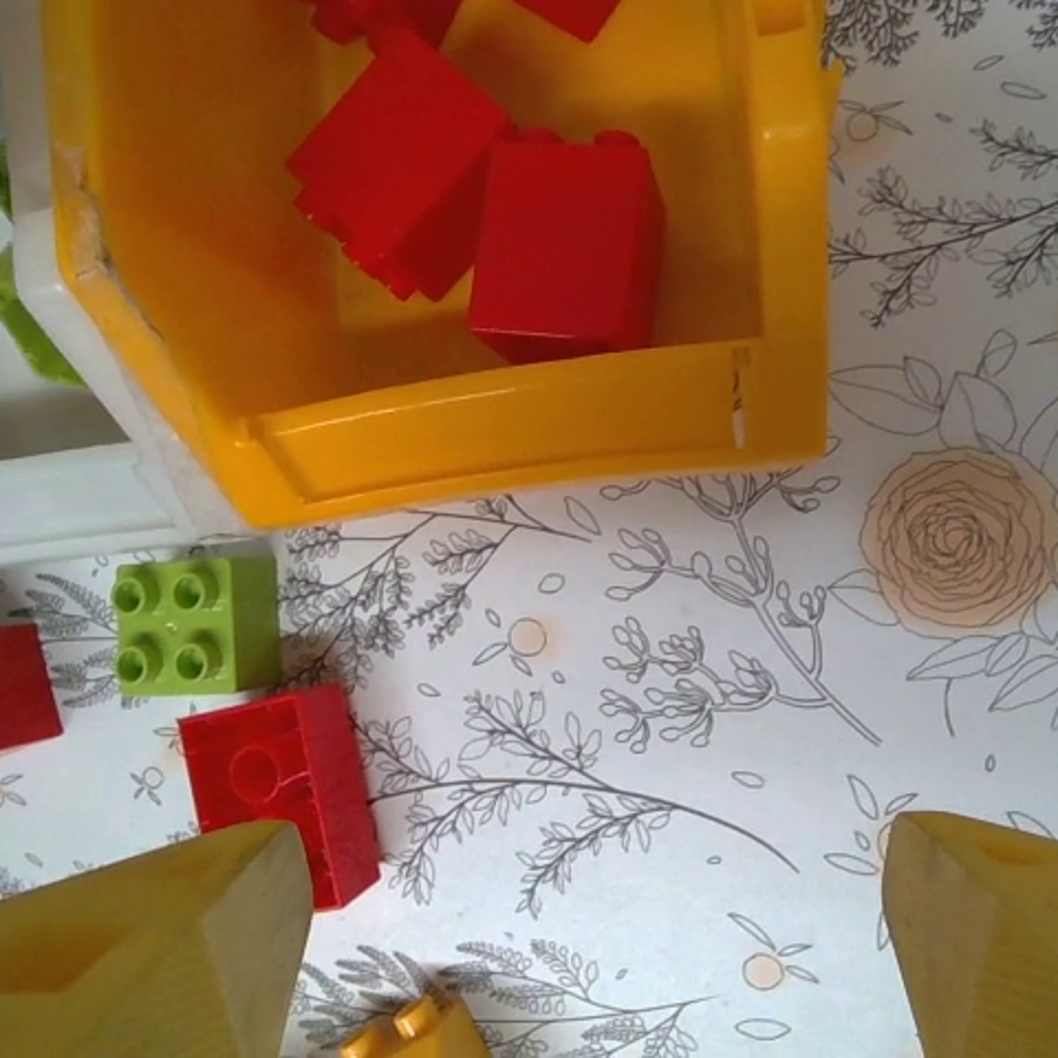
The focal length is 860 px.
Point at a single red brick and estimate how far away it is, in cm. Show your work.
Position in the image: (283, 790)
Edge pixels: (198, 826), (366, 788)
Size in pixels = √((366 - 198)² + (826 - 788)²) = 172 px
True size ≈ 3.7 cm
Depth = focal length × true size / size in pixels = 860 × 3.7 / 172 = 18.5 cm
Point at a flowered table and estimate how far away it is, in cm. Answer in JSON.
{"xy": [975, 530], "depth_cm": 18.1}
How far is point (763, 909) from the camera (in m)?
0.187
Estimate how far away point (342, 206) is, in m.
0.176
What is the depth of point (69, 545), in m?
0.192
